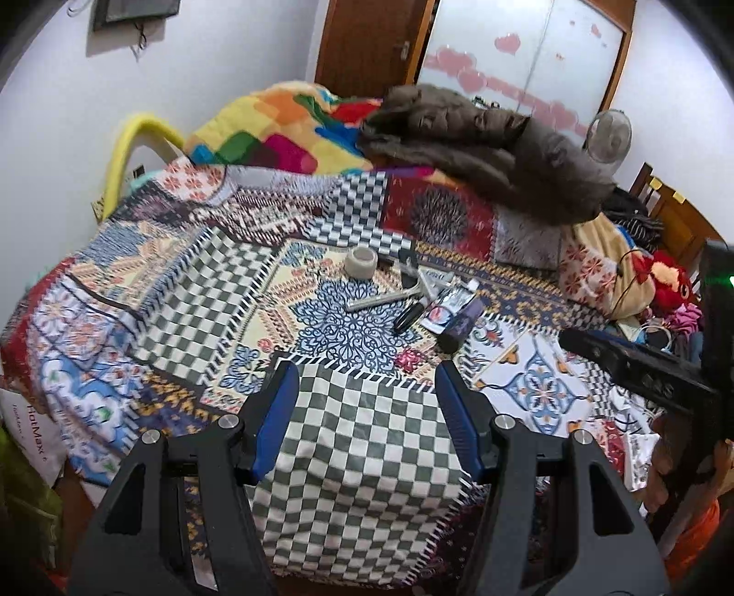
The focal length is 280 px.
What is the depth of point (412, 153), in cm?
50.1
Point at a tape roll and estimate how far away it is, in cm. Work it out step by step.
Position in the image: (360, 263)
Edges: (345, 260), (376, 265)
Span in pixels = sqrt((376 - 345)^2 + (265 - 260)^2) = 31 px
True span: about 3.7 cm
Depth = focal length * true span / span in pixels = 280 * 3.7 / 31 = 33.4 cm
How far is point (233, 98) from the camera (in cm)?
127.4
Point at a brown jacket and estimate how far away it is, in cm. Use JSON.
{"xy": [513, 160], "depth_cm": 41.1}
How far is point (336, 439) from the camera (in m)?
0.211
